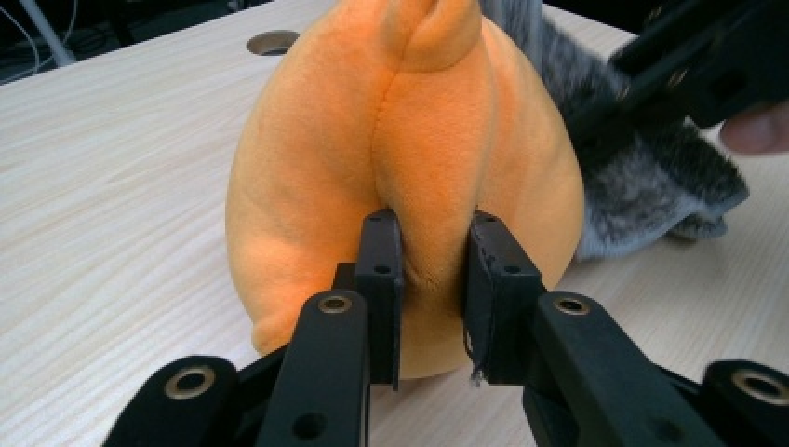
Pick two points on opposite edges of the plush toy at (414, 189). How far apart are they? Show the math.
Physical size ≈ 10.6 cm
Opposite edges: (227, 189), (581, 189)
Size in the image = 581 - 227 = 354 px
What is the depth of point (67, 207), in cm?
22.4
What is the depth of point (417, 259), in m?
0.096
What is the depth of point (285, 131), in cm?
9.8
